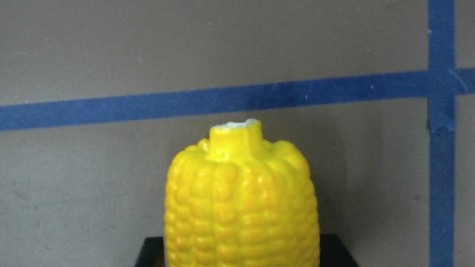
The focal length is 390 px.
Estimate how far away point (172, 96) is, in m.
0.150
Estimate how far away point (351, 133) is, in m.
0.150
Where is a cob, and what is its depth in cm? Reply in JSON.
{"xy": [239, 222], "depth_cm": 11.2}
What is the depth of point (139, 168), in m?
0.154
